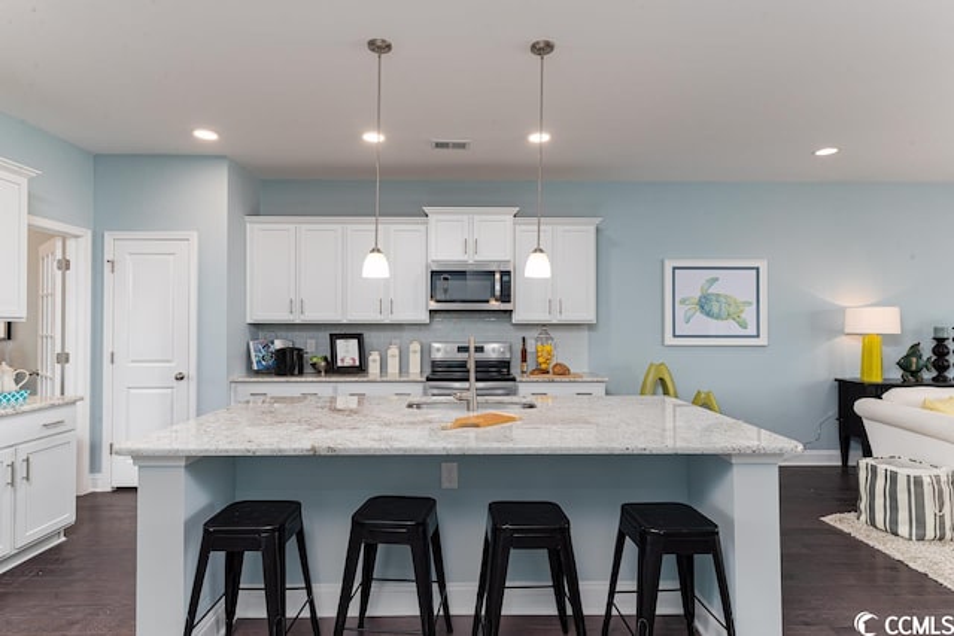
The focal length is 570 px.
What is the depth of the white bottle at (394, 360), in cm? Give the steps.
Edges: (393, 341), (393, 378)
Actual span ≈ 31.4 cm
Span in the image = 378 - 341 = 37 px
Distance from the camera = focal length * actual span / span in the image = 570 * 31.4 / 37 = 483.7 cm
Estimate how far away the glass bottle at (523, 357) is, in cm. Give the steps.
Edges: (523, 335), (523, 375)
Actual span ≈ 33.7 cm
Span in the image = 375 - 335 = 40 px
Distance from the camera = focal length * actual span / span in the image = 570 * 33.7 / 40 = 480.2 cm
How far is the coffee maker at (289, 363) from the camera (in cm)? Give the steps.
Edges: (273, 361), (304, 361)
Actual span ≈ 24.9 cm
Span in the image = 304 - 273 = 31 px
Distance from the camera = focal length * actual span / span in the image = 570 * 24.9 / 31 = 457.8 cm
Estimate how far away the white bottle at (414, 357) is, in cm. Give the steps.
Edges: (414, 340), (414, 378)
Actual span ≈ 32.8 cm
Span in the image = 378 - 340 = 38 px
Distance from the camera = focal length * actual span / span in the image = 570 * 32.8 / 38 = 492.0 cm
